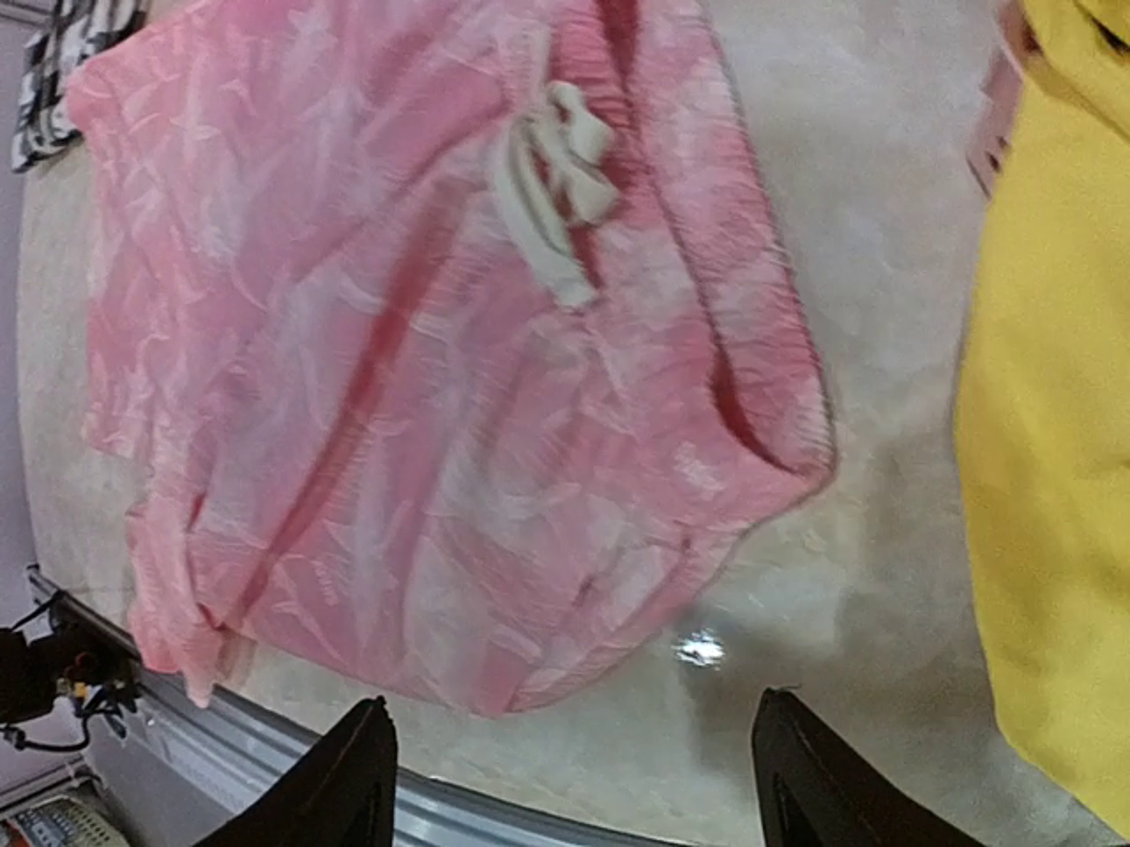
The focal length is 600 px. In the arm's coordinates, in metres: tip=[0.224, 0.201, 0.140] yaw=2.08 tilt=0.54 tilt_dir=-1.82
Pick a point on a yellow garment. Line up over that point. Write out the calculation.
Yellow garment: at (1046, 378)
Going straight down, the gripper lands at: (716, 541)
Error right in the picture ~ 0.085 m
Error up in the picture ~ 0.059 m
Picture right, in the arm's axes = (cos(yaw), sin(yaw)) = (cos(2.08), sin(2.08)) = (-0.487, 0.873)
Picture up, in the arm's axes = (-sin(yaw), cos(yaw)) = (-0.873, -0.487)
Move = error right * picture right + error up * picture up = 0.085 * (-0.487, 0.873) + 0.059 * (-0.873, -0.487) = (-0.093, 0.045) m
New position = tip + move = (0.224, 0.201) + (-0.093, 0.045) = (0.131, 0.246) m
Distance to move = sqrt((-0.093)**2 + 0.045**2) = 0.103 m
Lined up before the move (within 0.02 m)? 0.103 >= 0.02, so no
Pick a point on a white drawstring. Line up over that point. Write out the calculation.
White drawstring: at (571, 145)
Going straight down, the gripper lands at: (716, 541)
Error right in the picture ~ -0.039 m
Error up in the picture ~ 0.139 m
Picture right, in the arm's axes = (cos(yaw), sin(yaw)) = (cos(2.08), sin(2.08)) = (-0.487, 0.873)
Picture up, in the arm's axes = (-sin(yaw), cos(yaw)) = (-0.873, -0.487)
Move = error right * picture right + error up * picture up = -0.039 * (-0.487, 0.873) + 0.139 * (-0.873, -0.487) = (-0.102, -0.102) m
New position = tip + move = (0.224, 0.201) + (-0.102, -0.102) = (0.122, 0.099) m
Distance to move = sqrt((-0.102)**2 + (-0.102)**2) = 0.144 m
Lined up before the move (within 0.02 m)? 0.144 >= 0.02, so no
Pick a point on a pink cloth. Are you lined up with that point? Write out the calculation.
Pink cloth: at (436, 484)
Going straight down, the gripper lands at: (716, 541)
Error right in the picture ~ -0.119 m
Error up in the picture ~ 0.016 m
Picture right, in the arm's axes = (cos(yaw), sin(yaw)) = (cos(2.08), sin(2.08)) = (-0.487, 0.873)
Picture up, in the arm's axes = (-sin(yaw), cos(yaw)) = (-0.873, -0.487)
Move = error right * picture right + error up * picture up = -0.119 * (-0.487, 0.873) + 0.016 * (-0.873, -0.487) = (0.044, -0.112) m
New position = tip + move = (0.224, 0.201) + (0.044, -0.112) = (0.268, 0.089) m
Distance to move = sqrt(0.044**2 + (-0.112)**2) = 0.120 m
Lined up (within 0.02 m)? 0.120 >= 0.02, so no
